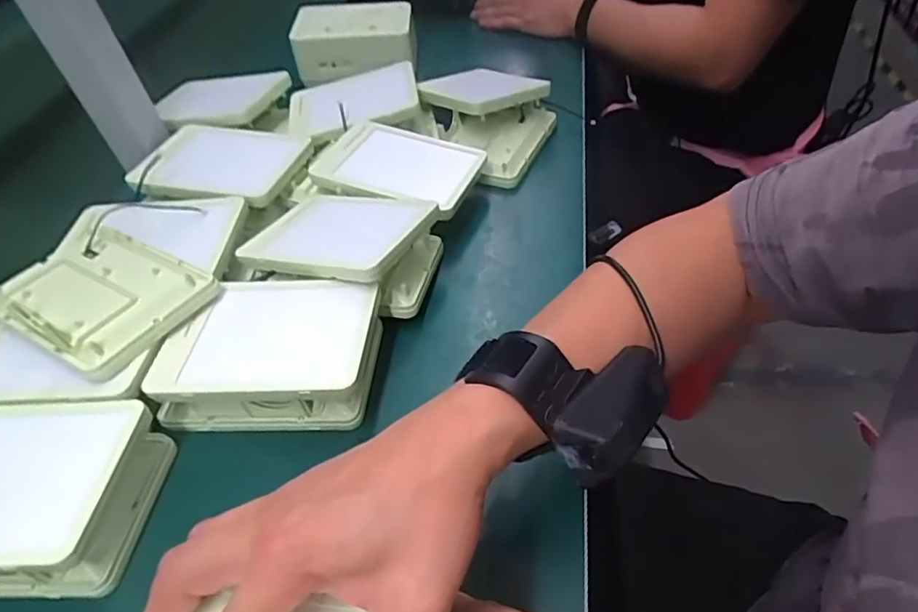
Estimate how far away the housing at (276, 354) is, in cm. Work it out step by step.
Opposite edges: (153, 359), (376, 357)
Real span ≈ 15.6 cm
Span in pixels = sqrt((376 - 153)^2 + (359 - 357)^2) = 223 px
Focal length ≈ 570 px
Depth = focal length * real span / span in pixels = 570 * 15.6 / 223 = 39.9 cm
